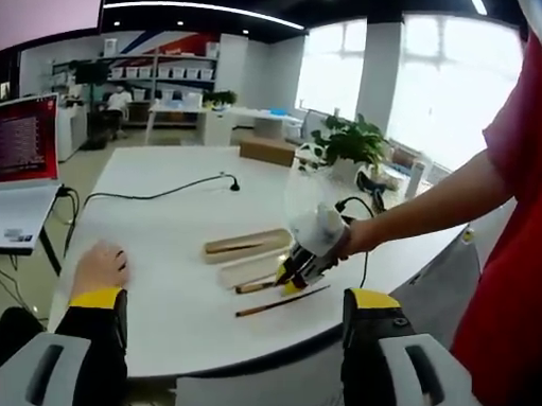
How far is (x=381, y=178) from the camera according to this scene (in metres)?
1.162

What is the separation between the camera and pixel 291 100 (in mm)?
4864

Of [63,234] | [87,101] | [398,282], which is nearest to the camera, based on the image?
[398,282]

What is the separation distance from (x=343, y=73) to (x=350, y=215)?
3.569 metres

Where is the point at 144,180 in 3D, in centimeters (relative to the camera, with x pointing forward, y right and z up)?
(75.6, -47.8, 8.1)

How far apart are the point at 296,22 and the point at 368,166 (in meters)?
4.500

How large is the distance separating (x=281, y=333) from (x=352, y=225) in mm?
229

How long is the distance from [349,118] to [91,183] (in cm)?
389.7

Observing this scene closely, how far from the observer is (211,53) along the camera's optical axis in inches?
185.63

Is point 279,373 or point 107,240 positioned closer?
point 279,373

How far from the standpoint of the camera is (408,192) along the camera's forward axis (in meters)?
1.186

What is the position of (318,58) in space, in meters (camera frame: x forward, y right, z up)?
(3.860, 1.067, 2.914)

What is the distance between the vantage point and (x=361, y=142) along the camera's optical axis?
3.537ft

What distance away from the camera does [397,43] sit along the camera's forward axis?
7.063 feet

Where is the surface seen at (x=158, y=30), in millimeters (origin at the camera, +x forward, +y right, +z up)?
(3970, -2772, 4463)

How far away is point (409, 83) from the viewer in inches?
86.93

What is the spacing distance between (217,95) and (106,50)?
3.793 meters

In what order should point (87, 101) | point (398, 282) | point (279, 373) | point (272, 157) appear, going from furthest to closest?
point (87, 101) > point (272, 157) > point (398, 282) > point (279, 373)

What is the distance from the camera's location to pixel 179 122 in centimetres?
470.8

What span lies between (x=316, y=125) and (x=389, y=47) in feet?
5.737

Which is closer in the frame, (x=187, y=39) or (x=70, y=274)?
(x=70, y=274)

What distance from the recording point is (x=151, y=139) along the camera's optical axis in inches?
140.16
